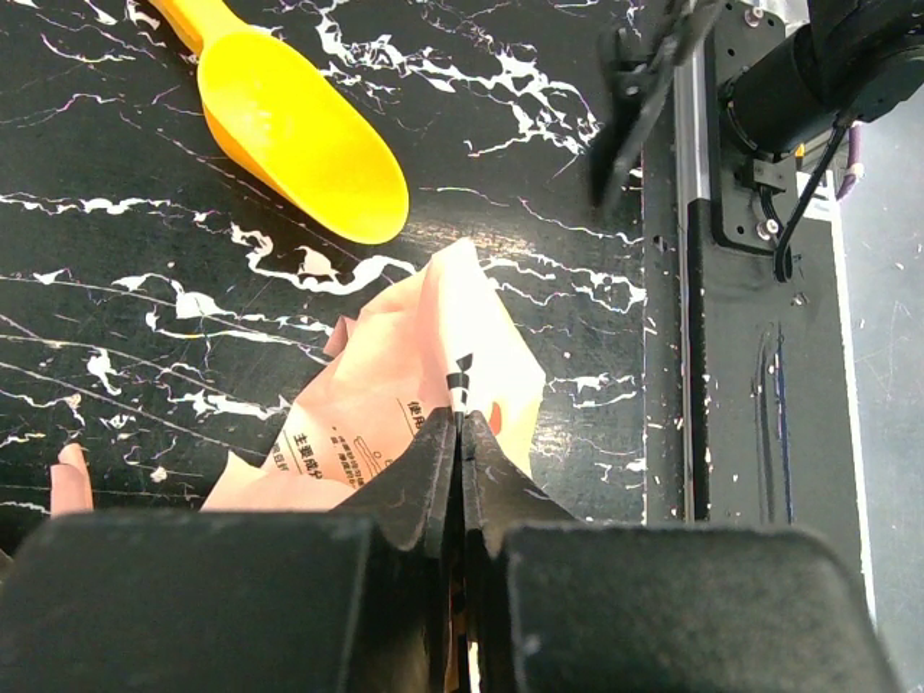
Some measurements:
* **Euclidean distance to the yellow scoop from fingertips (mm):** 213
